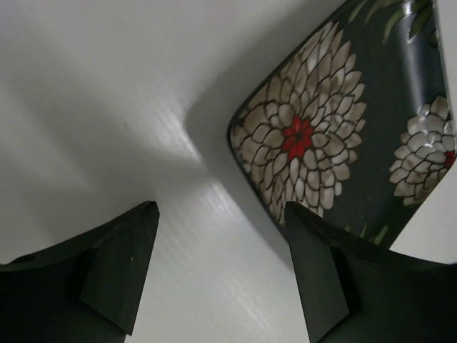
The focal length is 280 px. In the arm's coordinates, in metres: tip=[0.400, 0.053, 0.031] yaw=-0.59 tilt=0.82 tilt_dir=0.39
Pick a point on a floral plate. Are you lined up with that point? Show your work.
Floral plate: at (345, 133)
Going straight down, the gripper lands at: (203, 196)
Gap right in the picture: about 0.112 m
Gap up in the picture: about 0.032 m
Picture right, in the arm's axes = (cos(yaw), sin(yaw)) = (cos(-0.59), sin(-0.59)) = (0.831, -0.556)
Picture up, in the arm's axes = (-sin(yaw), cos(yaw)) = (0.556, 0.831)
Move = gap right * picture right + gap up * picture up = 0.112 * (0.831, -0.556) + 0.032 * (0.556, 0.831) = (0.111, -0.036) m
Goal = tip + move = (0.400, 0.053) + (0.111, -0.036) = (0.511, 0.017) m
Distance to move = sqrt(0.111^2 + (-0.036)^2) = 0.117 m
Lined up (within 0.02 m)? 0.117 >= 0.02, so no
